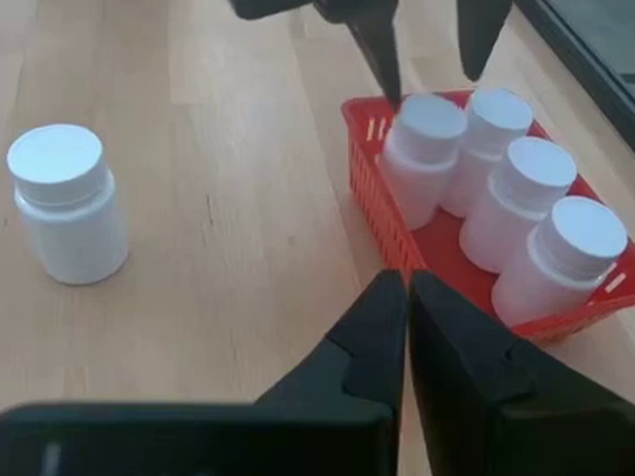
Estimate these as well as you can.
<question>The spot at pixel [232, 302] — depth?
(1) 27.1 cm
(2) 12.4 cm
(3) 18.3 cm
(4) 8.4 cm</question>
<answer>1</answer>
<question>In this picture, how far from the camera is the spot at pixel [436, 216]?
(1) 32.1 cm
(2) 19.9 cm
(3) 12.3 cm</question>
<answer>1</answer>
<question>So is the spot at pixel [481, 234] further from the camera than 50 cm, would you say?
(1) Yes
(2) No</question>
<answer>2</answer>
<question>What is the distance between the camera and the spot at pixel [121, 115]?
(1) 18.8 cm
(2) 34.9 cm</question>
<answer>2</answer>
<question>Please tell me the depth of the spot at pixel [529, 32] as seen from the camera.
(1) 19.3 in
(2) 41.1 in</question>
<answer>1</answer>
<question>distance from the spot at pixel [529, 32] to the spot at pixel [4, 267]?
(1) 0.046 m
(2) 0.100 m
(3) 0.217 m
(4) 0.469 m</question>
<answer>4</answer>
